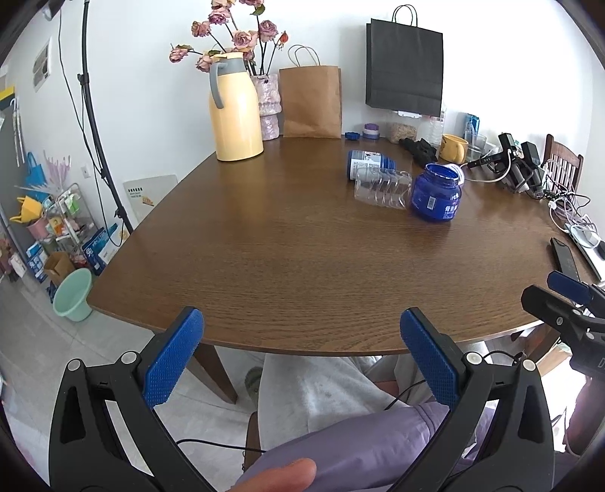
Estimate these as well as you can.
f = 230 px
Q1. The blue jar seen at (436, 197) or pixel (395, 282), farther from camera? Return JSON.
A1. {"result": "blue jar seen at (436, 197)"}

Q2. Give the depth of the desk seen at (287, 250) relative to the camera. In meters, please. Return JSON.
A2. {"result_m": 0.309}

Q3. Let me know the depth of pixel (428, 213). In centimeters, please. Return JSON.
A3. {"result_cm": 33.5}

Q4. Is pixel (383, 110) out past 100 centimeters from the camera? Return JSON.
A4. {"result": false}

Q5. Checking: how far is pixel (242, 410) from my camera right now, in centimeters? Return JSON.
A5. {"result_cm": 73.7}

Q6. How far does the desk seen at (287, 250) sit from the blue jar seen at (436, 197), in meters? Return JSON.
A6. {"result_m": 0.243}

